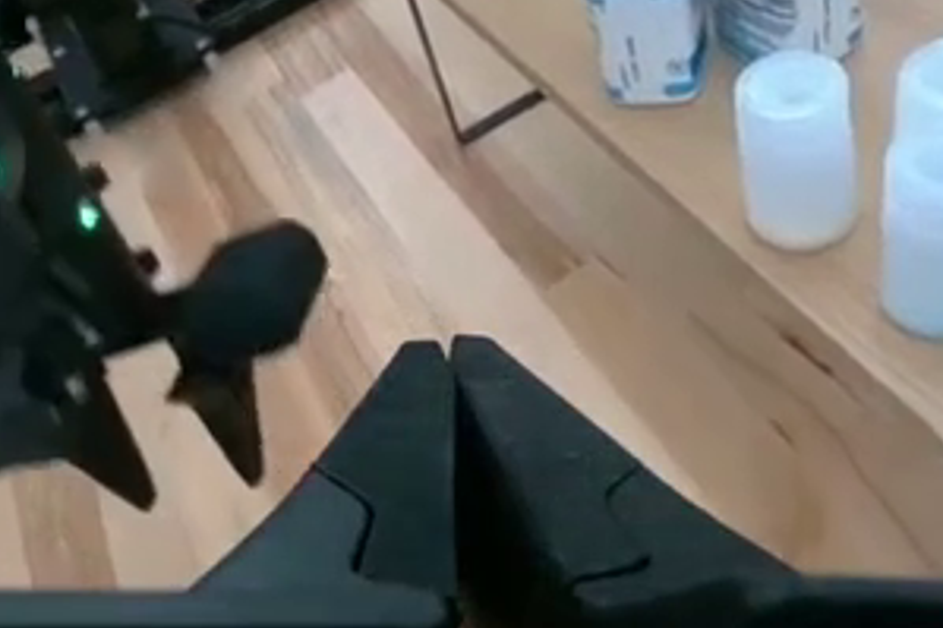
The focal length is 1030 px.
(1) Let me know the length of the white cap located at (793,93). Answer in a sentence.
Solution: In the real world, the longest dimension of the white cap located at (793,93) is about 7 centimeters.
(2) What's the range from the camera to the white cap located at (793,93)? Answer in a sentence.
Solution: Seen from the camera, the white cap located at (793,93) lies at a depth of 31 centimeters.
